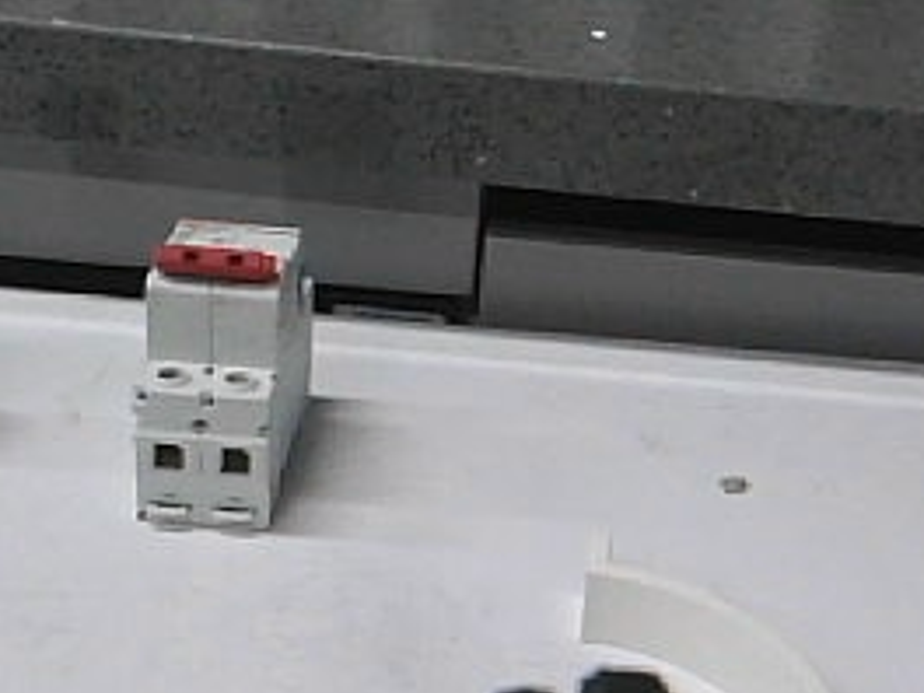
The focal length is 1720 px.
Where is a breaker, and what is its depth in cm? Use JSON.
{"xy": [222, 386], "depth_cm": 45.4}
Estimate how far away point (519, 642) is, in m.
0.44
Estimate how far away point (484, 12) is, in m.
0.60
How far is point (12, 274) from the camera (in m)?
0.59
